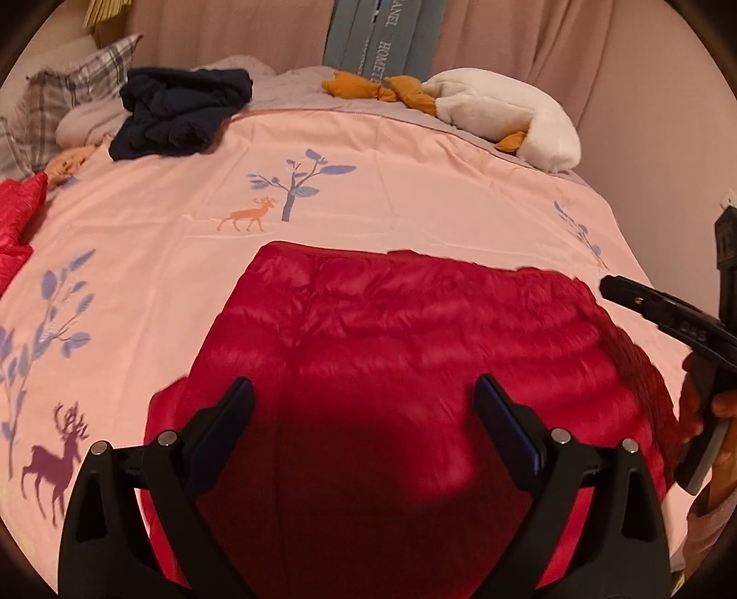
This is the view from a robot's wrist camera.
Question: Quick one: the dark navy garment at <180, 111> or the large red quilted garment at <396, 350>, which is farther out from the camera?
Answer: the dark navy garment

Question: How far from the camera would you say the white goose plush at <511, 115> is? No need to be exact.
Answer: 54 cm

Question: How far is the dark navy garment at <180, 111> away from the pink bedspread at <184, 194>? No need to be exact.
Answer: 21 cm

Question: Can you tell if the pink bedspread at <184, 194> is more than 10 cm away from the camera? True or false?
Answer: true

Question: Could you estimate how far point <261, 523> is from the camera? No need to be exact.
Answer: 7 cm

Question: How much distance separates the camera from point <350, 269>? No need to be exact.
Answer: 18 cm

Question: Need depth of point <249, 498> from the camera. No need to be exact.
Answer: 8 cm

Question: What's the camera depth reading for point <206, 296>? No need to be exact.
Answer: 22 cm

